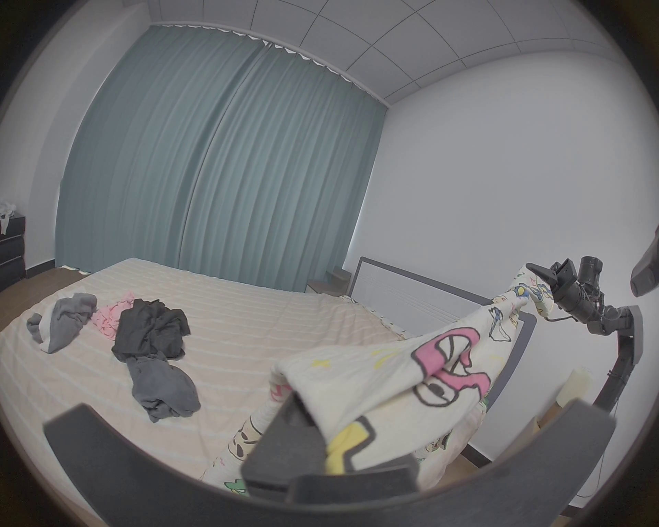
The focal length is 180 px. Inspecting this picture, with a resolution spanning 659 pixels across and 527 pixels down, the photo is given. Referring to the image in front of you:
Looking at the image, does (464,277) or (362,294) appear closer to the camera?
(464,277)

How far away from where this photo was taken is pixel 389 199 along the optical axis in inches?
63.16

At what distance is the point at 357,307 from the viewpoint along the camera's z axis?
1235 mm

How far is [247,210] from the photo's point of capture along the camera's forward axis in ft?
4.945

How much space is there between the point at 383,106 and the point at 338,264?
7.183 feet

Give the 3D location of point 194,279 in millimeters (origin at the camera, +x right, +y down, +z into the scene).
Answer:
(-938, 111, 1049)

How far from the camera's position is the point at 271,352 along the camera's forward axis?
2.141 feet

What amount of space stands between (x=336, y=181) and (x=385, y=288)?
48.28 inches

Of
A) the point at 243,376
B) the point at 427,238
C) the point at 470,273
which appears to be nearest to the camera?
the point at 243,376

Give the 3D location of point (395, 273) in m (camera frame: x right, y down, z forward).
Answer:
(0.524, 0.079, 1.341)

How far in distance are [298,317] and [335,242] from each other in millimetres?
1127

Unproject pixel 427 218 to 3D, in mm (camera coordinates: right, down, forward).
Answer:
(735, -334, 1197)

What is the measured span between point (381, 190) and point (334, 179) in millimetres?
513

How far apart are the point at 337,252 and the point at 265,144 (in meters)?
1.357

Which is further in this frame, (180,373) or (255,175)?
(255,175)

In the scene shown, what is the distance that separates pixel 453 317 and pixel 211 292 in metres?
1.458

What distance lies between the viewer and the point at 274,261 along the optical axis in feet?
5.691

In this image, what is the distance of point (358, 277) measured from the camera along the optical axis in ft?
5.701

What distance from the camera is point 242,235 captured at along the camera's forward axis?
154.0cm

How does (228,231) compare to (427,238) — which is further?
(228,231)

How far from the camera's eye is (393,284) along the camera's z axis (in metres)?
1.327

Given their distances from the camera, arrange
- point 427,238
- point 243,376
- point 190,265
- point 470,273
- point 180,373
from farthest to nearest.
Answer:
point 190,265, point 427,238, point 470,273, point 243,376, point 180,373

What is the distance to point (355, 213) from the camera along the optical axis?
199.0cm
